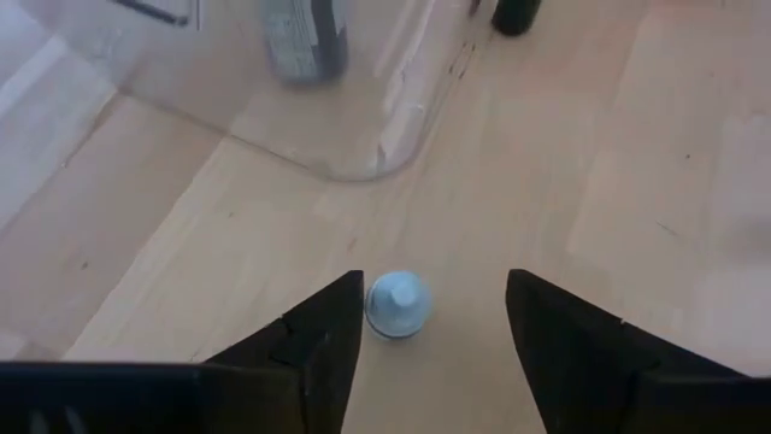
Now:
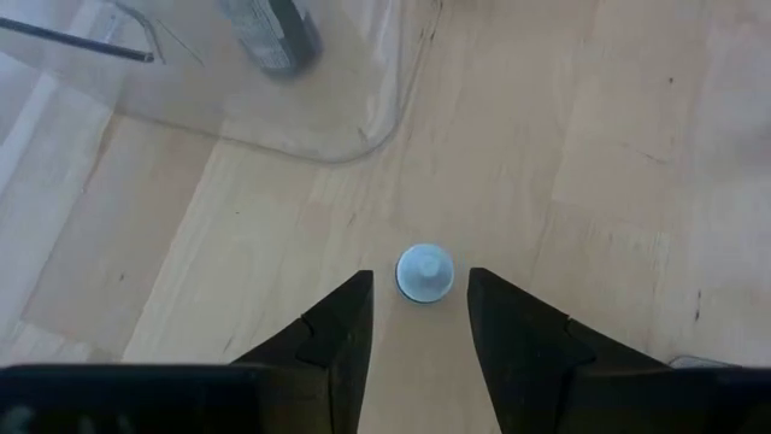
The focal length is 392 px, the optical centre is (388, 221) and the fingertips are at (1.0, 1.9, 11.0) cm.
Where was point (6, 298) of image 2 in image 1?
out of view
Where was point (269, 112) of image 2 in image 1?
[283, 118]
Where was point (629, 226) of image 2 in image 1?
[640, 292]
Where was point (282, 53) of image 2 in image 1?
[310, 60]
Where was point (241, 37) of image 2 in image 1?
[268, 38]
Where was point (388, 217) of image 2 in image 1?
[393, 245]
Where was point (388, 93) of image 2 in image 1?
[411, 119]
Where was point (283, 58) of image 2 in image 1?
[310, 66]
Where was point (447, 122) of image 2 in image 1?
[467, 158]
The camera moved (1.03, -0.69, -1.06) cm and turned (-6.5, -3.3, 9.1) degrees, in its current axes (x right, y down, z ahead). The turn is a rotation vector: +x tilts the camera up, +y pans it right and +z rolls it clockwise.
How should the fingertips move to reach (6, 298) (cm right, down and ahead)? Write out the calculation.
Match in image 1: out of view, so can't triangulate
Depth by eye ≈ 15.8 cm
Right of the camera ≈ -15.6 cm
Down from the camera ≈ 3.1 cm
Offset = (right, down, depth) - fingertips = (-15.6, 3.1, 15.8) - (1.0, 1.9, 11.0) = (-16.6, 1.2, 4.8) cm
Between the fingers? no
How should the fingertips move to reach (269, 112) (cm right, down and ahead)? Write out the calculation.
Match in image 1: (283, 118)
Lens distortion: small
Without the rotation = (283, 118) rotated by (6.5, 3.3, -9.1) degrees = (285, 88)
Parallax in y = 88 - 112 = -24 px
Pixels from centre = 88 - 221 = -133 px
Depth = (focal length × move down - pixels from centre × move ahead) / parallax = (392 × (-0.69) - (-133) × (-1.06)) / (-24) = (-270.48 - 140.98) / (-24) = -411.46 / (-24) = 17.1 cm
Right of the camera = (x - centre x) × depth / focal length = (269 - 388) × 17.1 / 392 = -5.2 cm
Down from the camera = (y - centre y) × depth / focal length = (112 - 221) × 17.1 / 392 = -4.8 cm
Offset = (right, down, depth) - fingertips = (-5.2, -4.8, 17.1) - (1.0, 1.9, 11.0) = (-6.2, -6.7, 6.1) cm
Between the fingers? no
